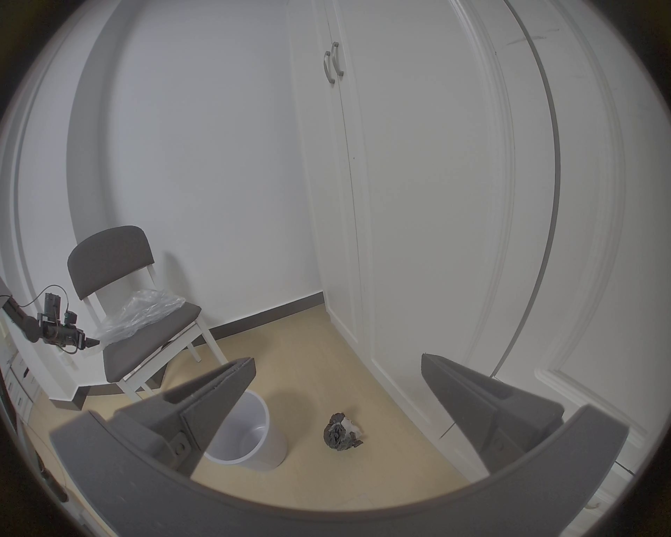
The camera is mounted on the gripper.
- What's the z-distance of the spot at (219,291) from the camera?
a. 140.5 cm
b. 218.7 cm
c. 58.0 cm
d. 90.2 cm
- d. 90.2 cm
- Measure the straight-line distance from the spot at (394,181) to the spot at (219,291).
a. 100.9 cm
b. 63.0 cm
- a. 100.9 cm
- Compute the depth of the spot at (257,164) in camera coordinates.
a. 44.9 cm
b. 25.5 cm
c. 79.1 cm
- c. 79.1 cm
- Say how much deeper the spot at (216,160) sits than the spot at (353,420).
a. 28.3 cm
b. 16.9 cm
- b. 16.9 cm
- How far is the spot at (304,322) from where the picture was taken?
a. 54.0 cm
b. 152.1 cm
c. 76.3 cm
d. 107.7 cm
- d. 107.7 cm
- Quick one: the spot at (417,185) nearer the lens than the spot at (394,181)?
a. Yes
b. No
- a. Yes
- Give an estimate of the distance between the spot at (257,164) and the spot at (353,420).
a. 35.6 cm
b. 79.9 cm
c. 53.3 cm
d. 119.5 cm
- d. 119.5 cm
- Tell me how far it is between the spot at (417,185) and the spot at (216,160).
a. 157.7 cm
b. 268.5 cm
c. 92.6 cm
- c. 92.6 cm
